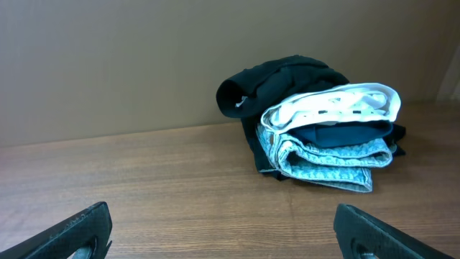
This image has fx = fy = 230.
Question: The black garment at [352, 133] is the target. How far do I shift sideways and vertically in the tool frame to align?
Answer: right 186 millimetres, down 80 millimetres

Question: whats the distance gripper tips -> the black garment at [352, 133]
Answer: about 316 millimetres

